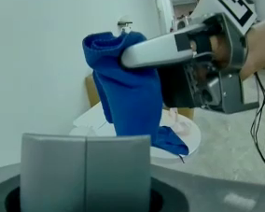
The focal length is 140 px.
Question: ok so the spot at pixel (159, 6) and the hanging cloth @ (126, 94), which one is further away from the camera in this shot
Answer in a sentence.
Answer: Of the spot at pixel (159, 6) and the hanging cloth @ (126, 94), the more distant from the viewpoint is the spot at pixel (159, 6).

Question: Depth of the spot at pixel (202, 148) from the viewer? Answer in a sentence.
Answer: Measured from the camera, the spot at pixel (202, 148) is 1.203 meters away.

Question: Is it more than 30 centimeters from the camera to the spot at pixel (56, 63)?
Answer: yes

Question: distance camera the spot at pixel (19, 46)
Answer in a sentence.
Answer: The z-distance from the camera to the spot at pixel (19, 46) is 0.571 meters.

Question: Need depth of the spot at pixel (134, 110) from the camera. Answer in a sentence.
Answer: Seen from the camera, the spot at pixel (134, 110) lies at a depth of 0.172 meters.

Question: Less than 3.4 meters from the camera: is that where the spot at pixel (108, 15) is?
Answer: yes

